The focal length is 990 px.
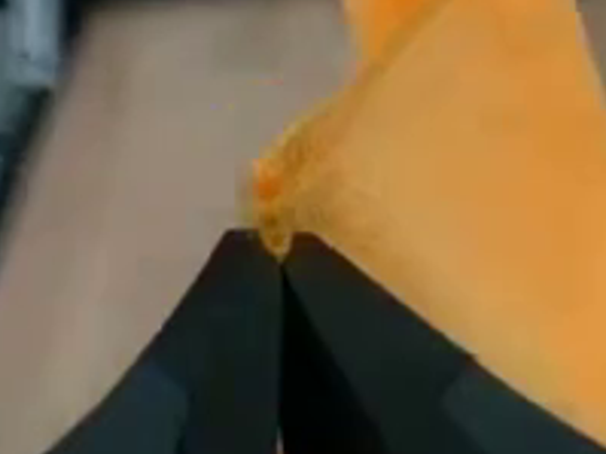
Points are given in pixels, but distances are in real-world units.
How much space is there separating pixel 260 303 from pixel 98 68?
22.61 inches

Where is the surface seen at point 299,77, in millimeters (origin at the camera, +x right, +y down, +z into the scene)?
(-3, -93, 601)

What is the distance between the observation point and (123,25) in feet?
2.201

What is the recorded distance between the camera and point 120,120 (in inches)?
23.17

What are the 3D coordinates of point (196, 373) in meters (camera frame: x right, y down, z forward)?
(-0.008, 0.010, 0.072)

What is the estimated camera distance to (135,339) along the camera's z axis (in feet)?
1.520

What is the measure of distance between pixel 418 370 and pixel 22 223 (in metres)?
0.486

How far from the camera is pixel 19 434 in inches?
17.00

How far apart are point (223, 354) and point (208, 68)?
1.827ft

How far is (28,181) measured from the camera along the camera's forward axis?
55.8cm

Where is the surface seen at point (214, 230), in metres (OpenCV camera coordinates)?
(-0.047, 0.001, 0.512)

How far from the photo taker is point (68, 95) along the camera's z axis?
0.614 m

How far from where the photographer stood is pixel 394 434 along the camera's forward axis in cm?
6.5

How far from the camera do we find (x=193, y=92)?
60.0 centimetres

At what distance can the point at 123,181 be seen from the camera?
54.8cm
